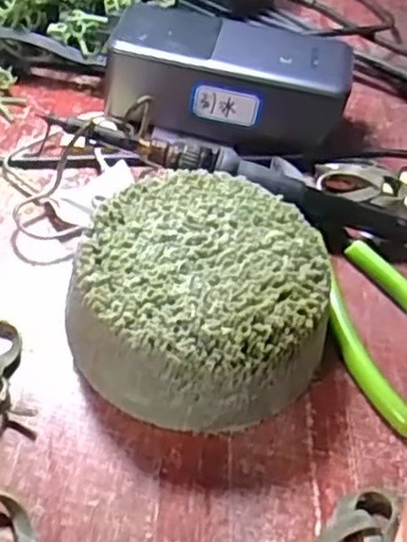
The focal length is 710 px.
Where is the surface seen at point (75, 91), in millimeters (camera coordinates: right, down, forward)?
(-77, -109, 418)

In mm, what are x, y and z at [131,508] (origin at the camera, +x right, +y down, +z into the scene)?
(-27, 85, 269)

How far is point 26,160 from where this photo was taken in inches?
14.65

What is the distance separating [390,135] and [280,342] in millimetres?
202

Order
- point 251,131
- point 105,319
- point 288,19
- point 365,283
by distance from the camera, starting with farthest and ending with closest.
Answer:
point 288,19
point 251,131
point 365,283
point 105,319

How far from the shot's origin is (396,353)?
33.1 centimetres

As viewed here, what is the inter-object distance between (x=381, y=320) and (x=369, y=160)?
3.72 inches

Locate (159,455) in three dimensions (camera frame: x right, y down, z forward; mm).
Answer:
(-18, 70, 283)

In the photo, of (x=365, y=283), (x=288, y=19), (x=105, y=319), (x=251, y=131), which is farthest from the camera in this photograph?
(x=288, y=19)

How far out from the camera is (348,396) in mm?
313

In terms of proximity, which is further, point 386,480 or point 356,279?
point 356,279

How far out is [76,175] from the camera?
0.38 m

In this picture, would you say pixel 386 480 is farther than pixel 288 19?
No

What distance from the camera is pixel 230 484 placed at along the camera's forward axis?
28.2 centimetres

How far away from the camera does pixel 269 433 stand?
0.974 feet

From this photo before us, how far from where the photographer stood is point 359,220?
360 mm

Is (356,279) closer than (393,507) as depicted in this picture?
No

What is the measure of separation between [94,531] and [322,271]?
131 millimetres

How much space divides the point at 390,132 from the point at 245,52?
0.11 m

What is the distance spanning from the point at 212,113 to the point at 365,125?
0.332 ft

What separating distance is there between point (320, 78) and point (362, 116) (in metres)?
0.07

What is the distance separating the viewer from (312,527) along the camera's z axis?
0.906 ft

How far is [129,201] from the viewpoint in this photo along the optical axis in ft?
1.01
